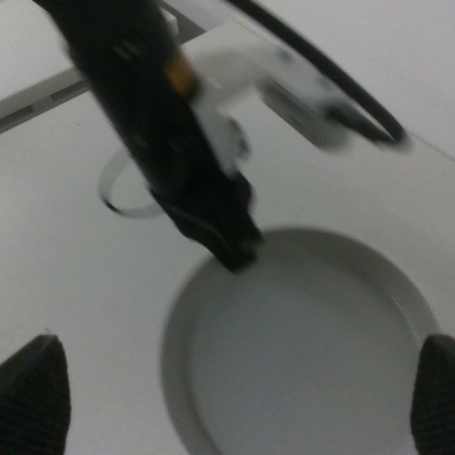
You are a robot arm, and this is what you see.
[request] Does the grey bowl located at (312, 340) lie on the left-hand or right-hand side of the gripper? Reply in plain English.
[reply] Relative to the end effector, the grey bowl located at (312, 340) falls on the right.
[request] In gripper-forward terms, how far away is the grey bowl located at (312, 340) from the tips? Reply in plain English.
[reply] Looking down the gripper's axis, the fingertips are behind the grey bowl located at (312, 340) by 324 millimeters.
